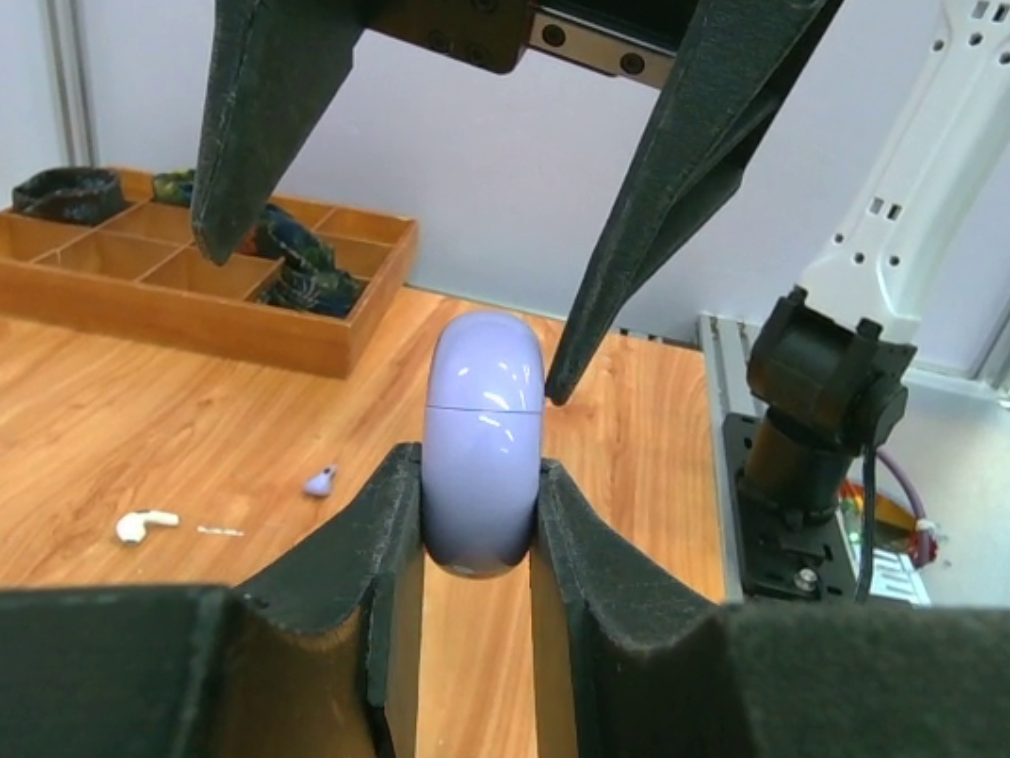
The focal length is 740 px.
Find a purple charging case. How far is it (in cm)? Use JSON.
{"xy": [481, 449], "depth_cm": 11.7}
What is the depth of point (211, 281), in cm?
63.5
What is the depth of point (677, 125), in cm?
12.0
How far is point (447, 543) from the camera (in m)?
0.12
